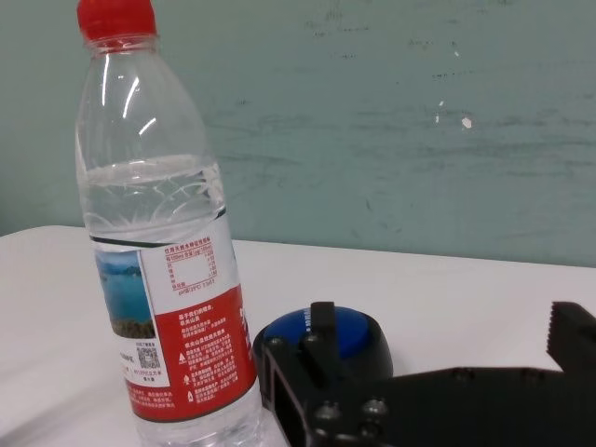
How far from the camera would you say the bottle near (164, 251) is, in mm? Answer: It's about 243 mm away.
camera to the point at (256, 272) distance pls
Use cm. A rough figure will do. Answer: It's 56 cm away.
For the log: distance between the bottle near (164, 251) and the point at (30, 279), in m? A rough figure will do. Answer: Roughly 0.48 m in a straight line.
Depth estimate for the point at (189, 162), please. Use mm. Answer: Its depth is about 250 mm.
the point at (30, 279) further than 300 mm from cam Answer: Yep
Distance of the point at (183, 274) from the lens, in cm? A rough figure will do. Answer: I'd estimate 25 cm.
